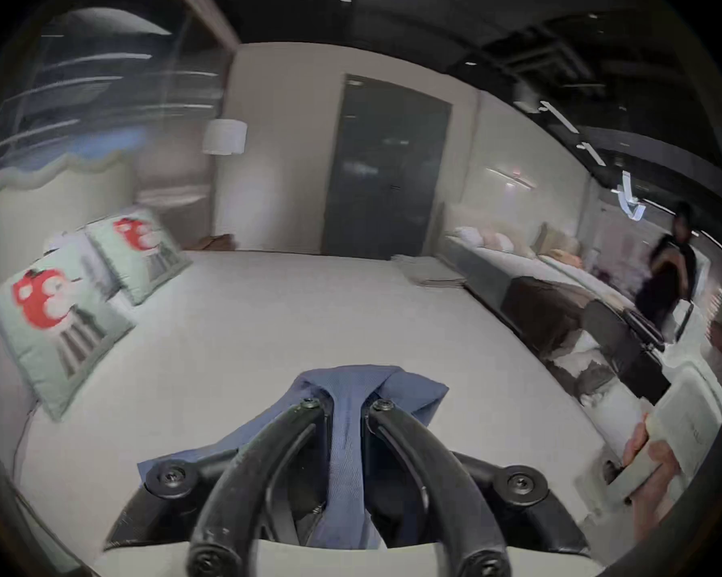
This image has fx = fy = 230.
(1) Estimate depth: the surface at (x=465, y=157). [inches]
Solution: ~103.9in
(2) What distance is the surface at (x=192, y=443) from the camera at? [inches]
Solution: ~11.0in
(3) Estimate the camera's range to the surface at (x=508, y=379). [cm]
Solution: ~57.7cm
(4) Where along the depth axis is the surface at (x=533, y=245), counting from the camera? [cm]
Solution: ~352.6cm
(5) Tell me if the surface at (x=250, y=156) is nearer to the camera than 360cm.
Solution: yes
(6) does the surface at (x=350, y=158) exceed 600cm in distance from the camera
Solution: no
